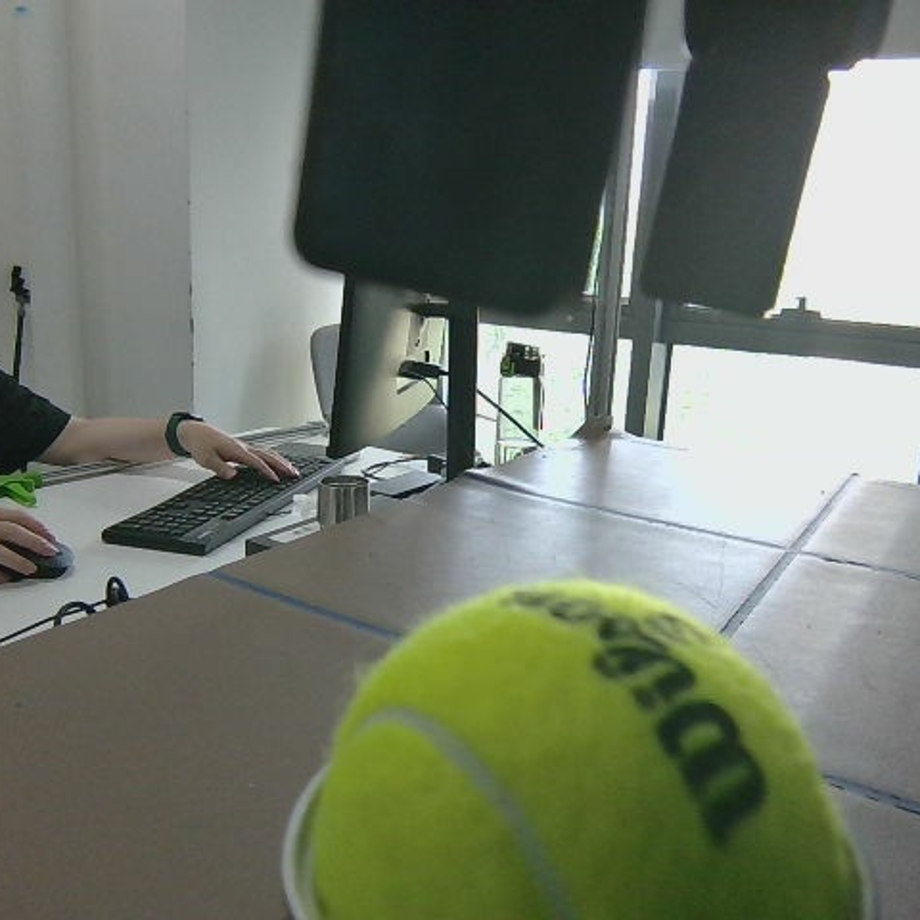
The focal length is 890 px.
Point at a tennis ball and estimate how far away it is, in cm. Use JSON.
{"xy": [560, 752], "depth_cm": 11.9}
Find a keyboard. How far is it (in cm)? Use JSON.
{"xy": [215, 508], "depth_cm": 119.0}
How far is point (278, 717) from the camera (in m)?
0.537
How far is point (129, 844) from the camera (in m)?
0.420
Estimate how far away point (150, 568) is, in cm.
101.8
